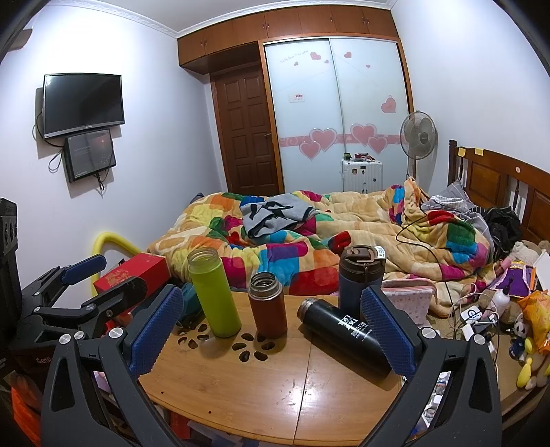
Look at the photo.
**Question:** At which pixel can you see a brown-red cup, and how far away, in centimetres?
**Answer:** column 267, row 305, 33.9 cm

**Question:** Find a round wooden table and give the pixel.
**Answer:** column 241, row 389

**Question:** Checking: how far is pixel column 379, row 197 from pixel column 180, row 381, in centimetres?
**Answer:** 117.6

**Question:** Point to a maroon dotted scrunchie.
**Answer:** No maroon dotted scrunchie in this image.

